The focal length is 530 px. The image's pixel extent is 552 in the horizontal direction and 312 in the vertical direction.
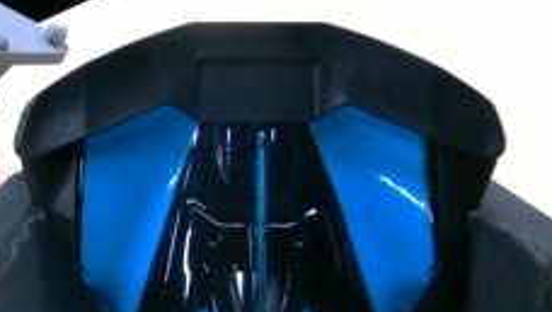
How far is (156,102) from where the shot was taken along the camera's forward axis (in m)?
0.068

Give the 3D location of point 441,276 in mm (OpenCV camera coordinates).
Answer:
(23, 17, 77)

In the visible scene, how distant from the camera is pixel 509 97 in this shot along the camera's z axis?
326 millimetres

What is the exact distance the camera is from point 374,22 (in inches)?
16.16

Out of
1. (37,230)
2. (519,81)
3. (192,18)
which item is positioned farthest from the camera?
(192,18)

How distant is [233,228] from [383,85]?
28 mm

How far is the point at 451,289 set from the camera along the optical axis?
7.9cm

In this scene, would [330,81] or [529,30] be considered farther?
[529,30]

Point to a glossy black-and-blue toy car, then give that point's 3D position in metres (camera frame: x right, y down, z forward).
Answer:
(260, 238), at (-0.002, 0.011, 0.073)

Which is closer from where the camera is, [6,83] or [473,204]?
[473,204]

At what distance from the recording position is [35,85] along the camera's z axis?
39.4cm

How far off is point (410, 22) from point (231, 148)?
0.361 metres

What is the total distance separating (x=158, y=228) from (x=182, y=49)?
0.025m

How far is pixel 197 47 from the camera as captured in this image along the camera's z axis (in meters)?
0.069

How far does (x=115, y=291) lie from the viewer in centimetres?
7.0

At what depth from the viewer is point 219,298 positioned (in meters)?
0.072

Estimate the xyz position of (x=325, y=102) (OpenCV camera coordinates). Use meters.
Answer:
(0.006, -0.007, 0.071)

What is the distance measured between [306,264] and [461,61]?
0.316m
